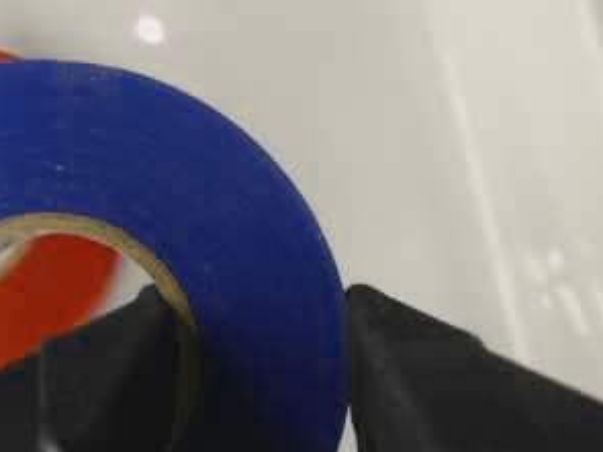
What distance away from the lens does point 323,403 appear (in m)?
0.15

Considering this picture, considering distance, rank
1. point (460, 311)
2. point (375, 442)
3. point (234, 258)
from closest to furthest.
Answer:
point (375, 442)
point (234, 258)
point (460, 311)

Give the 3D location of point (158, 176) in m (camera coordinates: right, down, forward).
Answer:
(-0.016, -0.006, 0.150)

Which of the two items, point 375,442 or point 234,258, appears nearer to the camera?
point 375,442

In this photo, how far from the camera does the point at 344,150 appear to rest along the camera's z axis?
0.32 metres

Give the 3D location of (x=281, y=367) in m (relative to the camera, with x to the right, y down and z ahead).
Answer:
(-0.002, 0.016, 0.147)

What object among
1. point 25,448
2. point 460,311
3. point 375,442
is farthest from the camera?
point 460,311

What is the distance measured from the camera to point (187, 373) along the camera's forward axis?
0.480 feet

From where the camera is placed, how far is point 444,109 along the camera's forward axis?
32.6 cm

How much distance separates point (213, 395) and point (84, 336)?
23 millimetres

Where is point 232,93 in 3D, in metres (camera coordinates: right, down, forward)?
(-0.016, -0.031, 0.315)

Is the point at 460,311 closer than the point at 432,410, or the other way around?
the point at 432,410

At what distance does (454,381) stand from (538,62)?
8.33 inches

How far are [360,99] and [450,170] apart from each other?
28mm

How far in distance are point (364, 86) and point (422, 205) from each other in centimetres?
3.3

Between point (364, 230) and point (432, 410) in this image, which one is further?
point (364, 230)

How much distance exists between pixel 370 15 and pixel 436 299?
0.08 m

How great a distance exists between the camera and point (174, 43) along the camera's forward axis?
0.32 m

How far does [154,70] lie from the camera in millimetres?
313

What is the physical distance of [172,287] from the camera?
0.15m

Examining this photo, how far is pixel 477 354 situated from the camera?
12.3cm

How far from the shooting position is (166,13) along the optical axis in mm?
320
